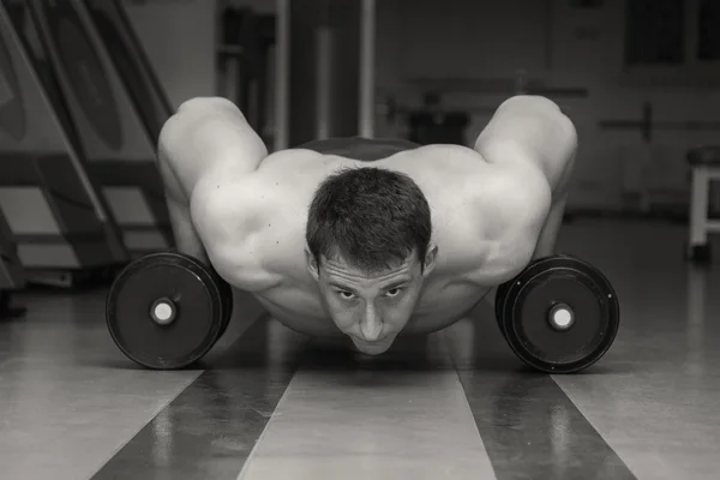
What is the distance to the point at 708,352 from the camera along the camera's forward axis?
128 inches

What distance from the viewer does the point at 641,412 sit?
2.34 meters

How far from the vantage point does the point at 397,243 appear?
7.47 feet

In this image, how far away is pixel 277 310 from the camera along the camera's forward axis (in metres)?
2.74

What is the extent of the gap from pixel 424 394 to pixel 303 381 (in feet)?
1.07

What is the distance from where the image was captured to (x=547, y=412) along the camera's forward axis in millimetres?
2322

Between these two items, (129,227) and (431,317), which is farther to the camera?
(129,227)

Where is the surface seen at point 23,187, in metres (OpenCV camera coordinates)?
(-1.46, -0.23, 4.66)

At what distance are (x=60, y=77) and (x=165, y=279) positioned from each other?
3284 mm

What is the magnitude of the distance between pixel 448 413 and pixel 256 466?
591 mm

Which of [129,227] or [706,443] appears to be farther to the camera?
[129,227]

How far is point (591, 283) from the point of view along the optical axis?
2.69m

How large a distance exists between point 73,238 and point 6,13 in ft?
3.36

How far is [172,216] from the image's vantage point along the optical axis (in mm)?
3082

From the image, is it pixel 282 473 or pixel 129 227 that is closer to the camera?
pixel 282 473

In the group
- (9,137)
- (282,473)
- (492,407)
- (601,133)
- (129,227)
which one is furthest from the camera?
(601,133)

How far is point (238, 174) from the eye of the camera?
8.48 ft

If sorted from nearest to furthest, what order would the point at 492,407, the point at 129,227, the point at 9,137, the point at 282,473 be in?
the point at 282,473, the point at 492,407, the point at 9,137, the point at 129,227

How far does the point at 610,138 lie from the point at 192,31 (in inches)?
330

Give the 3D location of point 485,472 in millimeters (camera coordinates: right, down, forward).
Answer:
(212, 393, 1819)

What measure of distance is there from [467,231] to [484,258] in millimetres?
89

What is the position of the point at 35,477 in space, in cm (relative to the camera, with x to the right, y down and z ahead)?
(-53, 39, 176)

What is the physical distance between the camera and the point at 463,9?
46.2 feet
